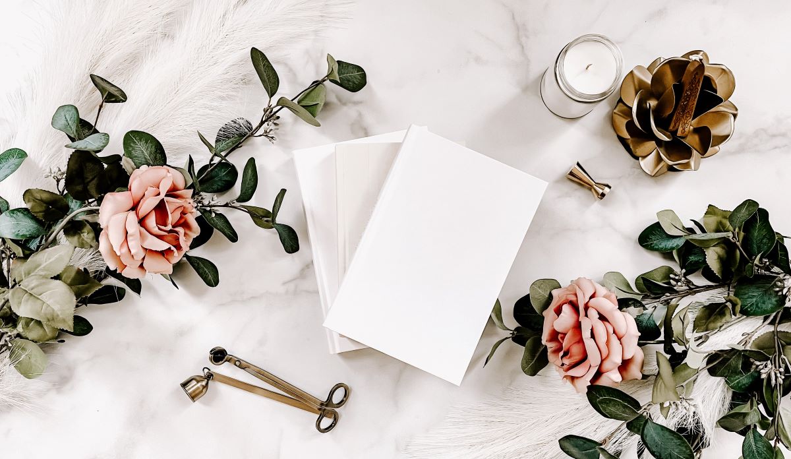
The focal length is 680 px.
The photo places the blush pink rose bloom at [590, 336] at a depth of 24.0in.
Taking its longest dimension, the glass candle jar measures about 3.8in.
The distance of the white book cover at [436, 254] from the glass candle jar at [582, 76] is about 9.5in.
From the image, the width of the glass candle jar is estimated at 2.6in.
In the real world, the longest dimension of the white book cover at [436, 254] is about 8.5in.
The gold lotus candle holder has a width of 4.7in.
A straight line from the gold lotus candle holder at [675, 112] to the blush pink rose bloom at [590, 336] would be 10.2in long.
Side to side, the width of the blush pink rose bloom at [590, 336] is about 3.9in.
